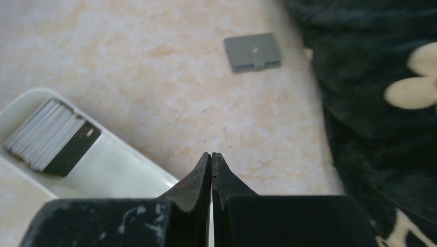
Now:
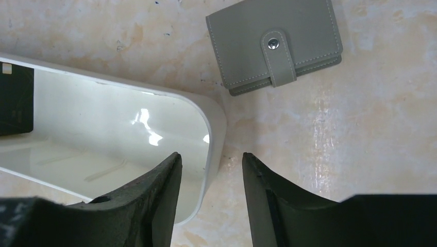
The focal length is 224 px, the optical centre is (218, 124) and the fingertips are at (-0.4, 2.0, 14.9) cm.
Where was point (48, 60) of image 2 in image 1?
[115, 134]
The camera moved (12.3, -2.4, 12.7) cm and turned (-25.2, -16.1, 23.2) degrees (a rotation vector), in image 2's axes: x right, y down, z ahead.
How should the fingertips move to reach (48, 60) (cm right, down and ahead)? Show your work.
Match in image 1: (115, 134)
Lens distortion: small
With the camera's turn undone = (115, 134) rotated by (25.2, 16.1, -23.2) degrees = (173, 64)
Shift in x = 173 - 48 = 125 px
Pixels from centre = 173 - 218 = -45 px
Depth = (focal length · move right - pixels from centre · move ahead) / shift = (224 · 12.3 - (-45) · 12.7) / 125 = (2755.2 - (-571.5)) / 125 = 3326.7 / 125 = 26.6 cm
Right of the camera ≈ -20.6 cm
Down from the camera ≈ -7.8 cm
Offset = (right, down, depth) - fingertips = (-20.6, -7.8, 26.6) - (-0.4, 2.0, 14.9) = (-20.2, -9.8, 11.7) cm
Would closing now pinch that exact spot? no
